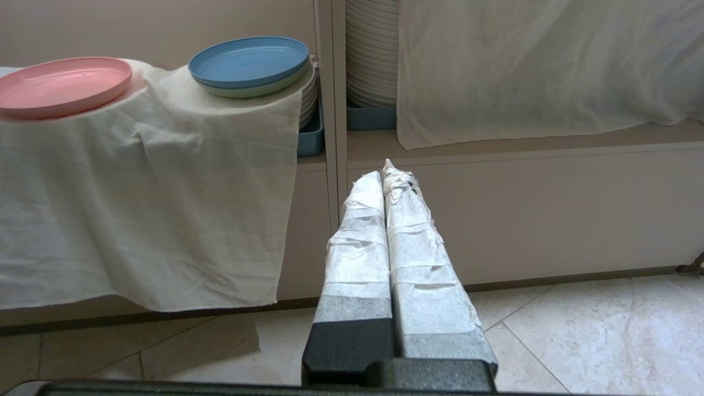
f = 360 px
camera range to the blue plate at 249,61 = 60.6 centimeters.
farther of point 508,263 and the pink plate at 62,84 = Point 508,263.
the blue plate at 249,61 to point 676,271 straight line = 109.2 centimeters.
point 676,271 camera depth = 86.5 centimeters.
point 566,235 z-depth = 70.6 centimeters.
